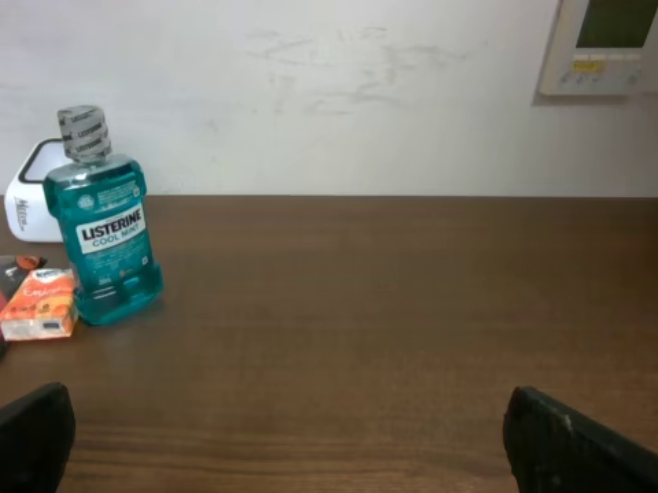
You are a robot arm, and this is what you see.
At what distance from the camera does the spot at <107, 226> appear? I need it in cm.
33.1 cm from the camera.
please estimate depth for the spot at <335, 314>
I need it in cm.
Roughly 40.7 cm from the viewpoint.
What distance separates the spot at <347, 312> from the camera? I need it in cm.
It's 41.0 cm away.
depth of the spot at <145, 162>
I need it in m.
0.613 m, roughly.
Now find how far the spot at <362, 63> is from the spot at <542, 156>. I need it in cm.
30.2 cm
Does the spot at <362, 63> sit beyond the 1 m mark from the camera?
No
